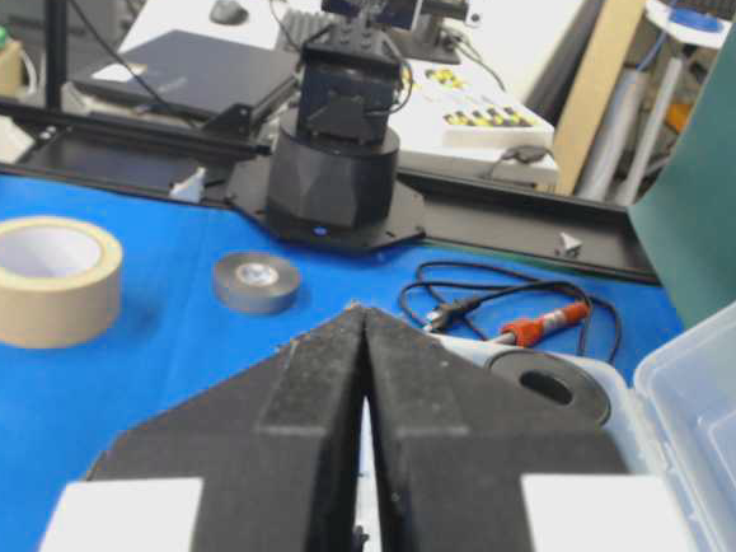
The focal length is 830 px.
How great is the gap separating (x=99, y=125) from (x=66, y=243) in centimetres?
34.8

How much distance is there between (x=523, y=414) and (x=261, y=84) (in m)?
1.098

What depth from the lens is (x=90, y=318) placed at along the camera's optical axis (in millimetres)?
585

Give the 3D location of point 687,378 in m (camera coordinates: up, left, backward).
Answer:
(-0.063, -0.196, -0.507)

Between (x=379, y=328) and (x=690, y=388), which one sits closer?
(x=379, y=328)

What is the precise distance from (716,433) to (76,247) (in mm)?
461

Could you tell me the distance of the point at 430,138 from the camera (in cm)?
109.7

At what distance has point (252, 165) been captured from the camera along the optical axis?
0.860m

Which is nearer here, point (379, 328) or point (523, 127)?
point (379, 328)

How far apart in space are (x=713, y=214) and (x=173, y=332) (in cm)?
44.4

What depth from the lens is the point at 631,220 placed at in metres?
0.837

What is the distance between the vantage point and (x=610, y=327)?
0.694 metres

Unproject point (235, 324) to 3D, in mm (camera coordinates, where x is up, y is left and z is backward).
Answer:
(-37, 101, -631)

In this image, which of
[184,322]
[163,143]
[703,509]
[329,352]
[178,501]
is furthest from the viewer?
[163,143]

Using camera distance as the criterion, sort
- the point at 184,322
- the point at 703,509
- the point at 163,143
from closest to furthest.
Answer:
the point at 703,509 → the point at 184,322 → the point at 163,143

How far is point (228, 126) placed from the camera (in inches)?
38.97

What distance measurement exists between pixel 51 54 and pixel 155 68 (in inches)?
9.41

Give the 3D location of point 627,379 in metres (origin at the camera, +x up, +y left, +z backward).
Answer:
(-0.079, -0.197, -0.626)

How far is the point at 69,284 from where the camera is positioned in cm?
56.4

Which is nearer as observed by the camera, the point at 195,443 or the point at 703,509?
the point at 195,443

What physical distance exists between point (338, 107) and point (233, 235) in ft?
0.490

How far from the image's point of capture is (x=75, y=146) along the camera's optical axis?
0.894 m

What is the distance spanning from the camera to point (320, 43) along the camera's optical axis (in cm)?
70.6
